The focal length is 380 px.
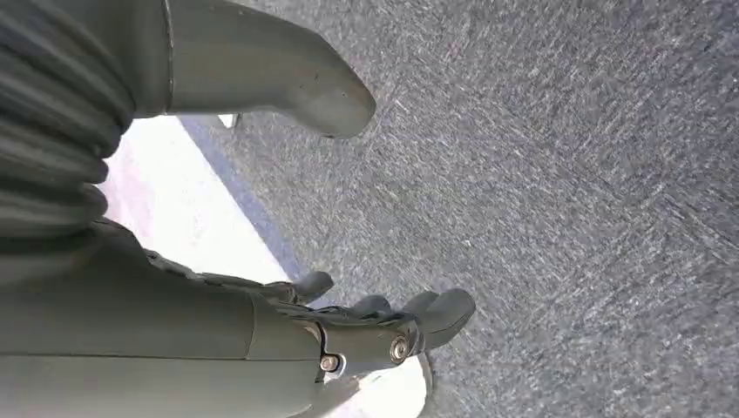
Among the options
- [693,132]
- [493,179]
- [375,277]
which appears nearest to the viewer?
[693,132]

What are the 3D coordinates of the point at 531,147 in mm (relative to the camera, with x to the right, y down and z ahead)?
(302, -121, 706)

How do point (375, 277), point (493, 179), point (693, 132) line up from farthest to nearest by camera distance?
1. point (375, 277)
2. point (493, 179)
3. point (693, 132)

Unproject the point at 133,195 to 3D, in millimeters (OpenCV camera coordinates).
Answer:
(-1432, -99, 2267)

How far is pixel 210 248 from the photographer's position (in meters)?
1.72

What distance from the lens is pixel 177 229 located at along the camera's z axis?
194.3cm

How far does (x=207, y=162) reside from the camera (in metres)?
1.57

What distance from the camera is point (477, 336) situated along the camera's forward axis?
0.86m

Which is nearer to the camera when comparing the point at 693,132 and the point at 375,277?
the point at 693,132

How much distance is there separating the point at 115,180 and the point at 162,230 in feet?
2.25

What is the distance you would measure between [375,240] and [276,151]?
0.48 metres

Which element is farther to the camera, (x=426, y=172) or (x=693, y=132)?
(x=426, y=172)

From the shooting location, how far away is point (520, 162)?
0.72m

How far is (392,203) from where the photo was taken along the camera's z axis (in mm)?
954

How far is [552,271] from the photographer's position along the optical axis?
2.387 ft

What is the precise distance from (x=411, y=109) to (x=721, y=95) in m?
0.53

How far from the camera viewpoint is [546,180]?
70.0cm

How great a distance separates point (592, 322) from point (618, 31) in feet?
1.65

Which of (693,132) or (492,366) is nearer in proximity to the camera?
(693,132)

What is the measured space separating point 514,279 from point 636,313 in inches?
8.40

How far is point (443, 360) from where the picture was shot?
944 mm

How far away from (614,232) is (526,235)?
15.1cm

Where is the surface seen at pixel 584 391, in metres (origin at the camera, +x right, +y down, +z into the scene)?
(0.419, 0.352, 0.731)
